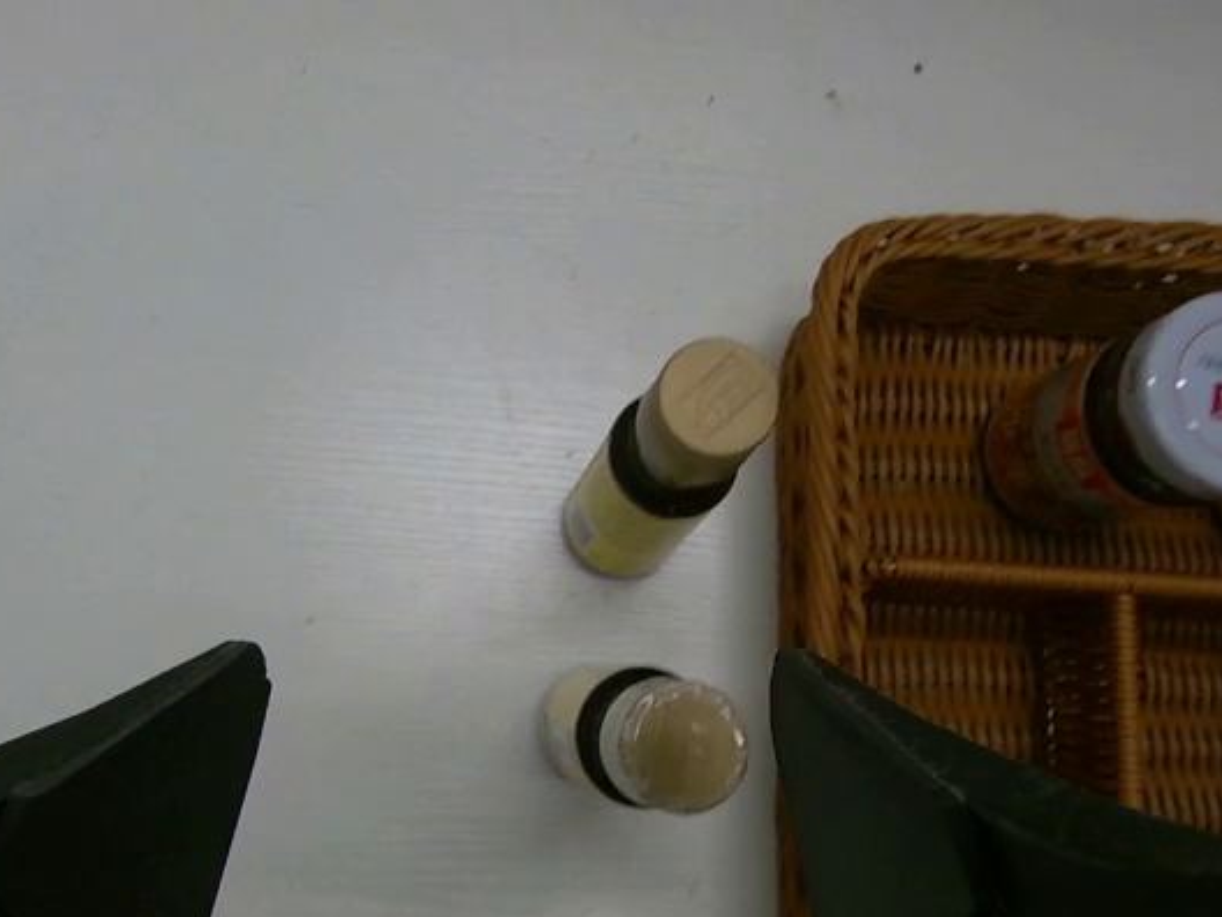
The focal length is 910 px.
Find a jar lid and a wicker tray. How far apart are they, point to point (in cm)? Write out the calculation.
Jar lid: at (1213, 371), depth ≈ 26.4 cm
Wicker tray: at (1125, 658), depth ≈ 29.5 cm
Gap in the image plane ≈ 8.8 cm
Depth gap = 29.5 − 26.4 = 3.1 cm
Total distance = √(gap in the image plane² + depth gap²) = √(8.8² + 3.1²) = 9.3 cm
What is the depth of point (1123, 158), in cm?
38.8
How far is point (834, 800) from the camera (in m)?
0.115
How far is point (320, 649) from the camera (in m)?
0.335
